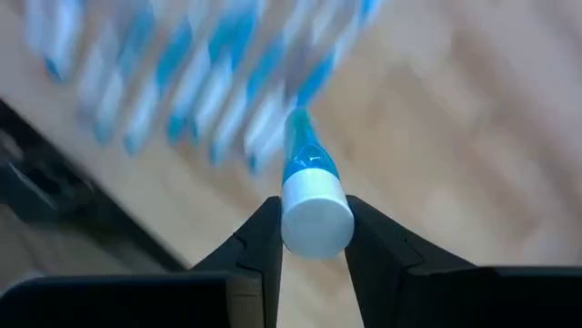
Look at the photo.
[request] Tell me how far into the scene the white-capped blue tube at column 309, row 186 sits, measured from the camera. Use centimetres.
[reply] 8.9 centimetres
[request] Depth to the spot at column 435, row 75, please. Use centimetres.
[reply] 26.2 centimetres
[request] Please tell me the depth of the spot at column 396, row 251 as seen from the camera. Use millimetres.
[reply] 66 millimetres
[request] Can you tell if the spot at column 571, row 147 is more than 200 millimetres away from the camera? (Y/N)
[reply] Y
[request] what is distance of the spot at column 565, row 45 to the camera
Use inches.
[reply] 10.3 inches
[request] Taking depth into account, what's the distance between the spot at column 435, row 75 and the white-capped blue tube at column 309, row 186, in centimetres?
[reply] 23.0 centimetres
